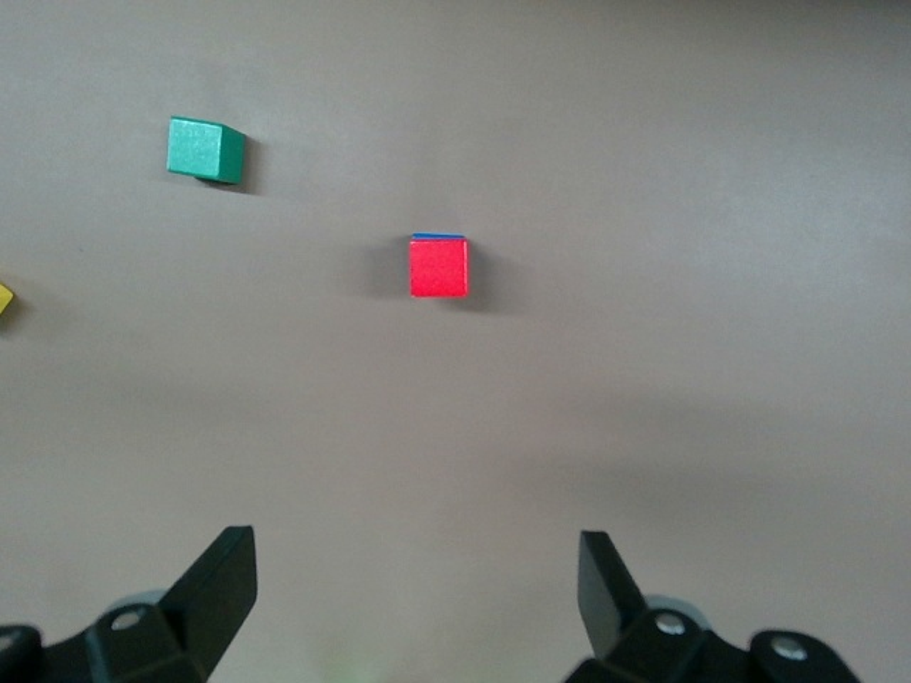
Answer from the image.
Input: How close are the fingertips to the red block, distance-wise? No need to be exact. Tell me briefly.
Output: approx 33 cm
